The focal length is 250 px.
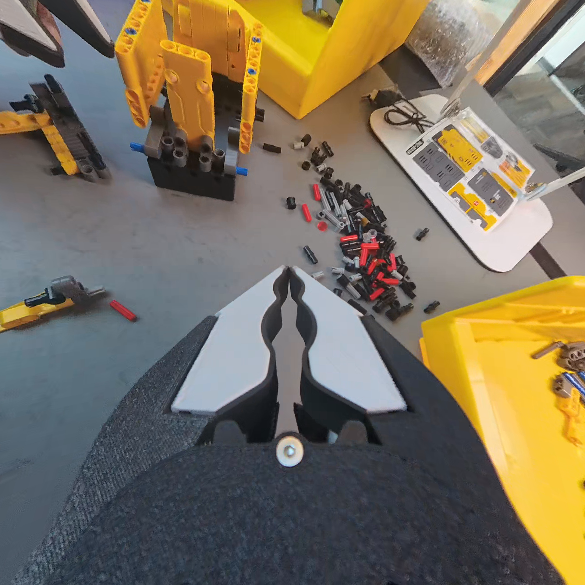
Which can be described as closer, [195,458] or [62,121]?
[195,458]

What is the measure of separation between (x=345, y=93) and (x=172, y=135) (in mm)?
217

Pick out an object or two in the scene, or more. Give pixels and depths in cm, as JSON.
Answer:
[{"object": "red pin", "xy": [122, 310], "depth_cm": 14.6}, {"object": "printed sheet", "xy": [468, 177], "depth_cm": 27.0}]

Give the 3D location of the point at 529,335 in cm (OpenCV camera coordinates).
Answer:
(19.4, 3.5, 20.1)

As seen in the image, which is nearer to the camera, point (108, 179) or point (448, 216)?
point (108, 179)

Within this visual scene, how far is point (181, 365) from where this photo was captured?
0.075 meters

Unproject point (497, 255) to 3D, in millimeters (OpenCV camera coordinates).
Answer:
(212, -38, 253)

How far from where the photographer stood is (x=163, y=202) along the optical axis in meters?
0.180

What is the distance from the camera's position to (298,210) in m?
0.211

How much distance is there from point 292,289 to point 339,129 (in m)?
0.220

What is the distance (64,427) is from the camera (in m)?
0.126

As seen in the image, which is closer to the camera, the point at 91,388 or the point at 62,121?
the point at 91,388

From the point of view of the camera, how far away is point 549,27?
117.9cm

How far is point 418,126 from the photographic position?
282 millimetres

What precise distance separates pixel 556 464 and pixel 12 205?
1.389 ft

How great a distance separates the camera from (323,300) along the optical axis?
105mm

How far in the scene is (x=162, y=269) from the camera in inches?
6.49
